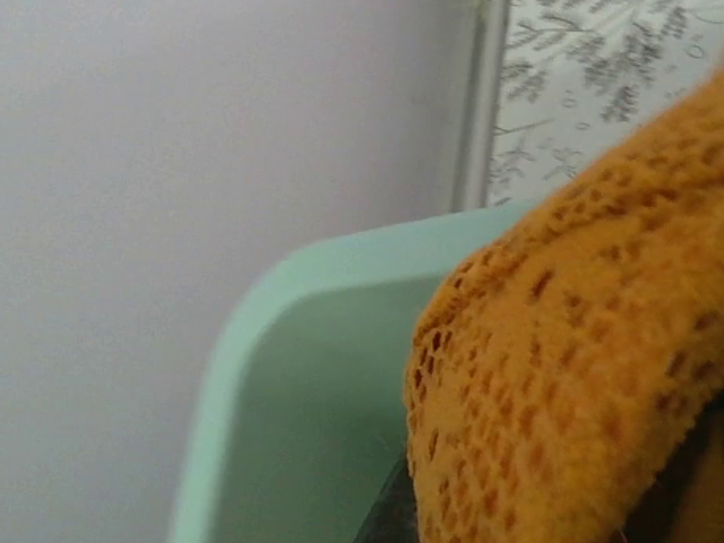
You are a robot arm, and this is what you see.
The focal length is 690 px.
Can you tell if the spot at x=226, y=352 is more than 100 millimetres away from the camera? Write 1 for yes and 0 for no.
1
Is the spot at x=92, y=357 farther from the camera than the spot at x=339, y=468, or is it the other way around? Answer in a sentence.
I think the spot at x=92, y=357.
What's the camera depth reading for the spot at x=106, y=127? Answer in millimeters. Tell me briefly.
235 millimetres, roughly.
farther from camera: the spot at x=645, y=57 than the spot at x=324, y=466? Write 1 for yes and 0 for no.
1
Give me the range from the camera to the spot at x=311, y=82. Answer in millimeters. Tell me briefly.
Somewhere near 306 millimetres.
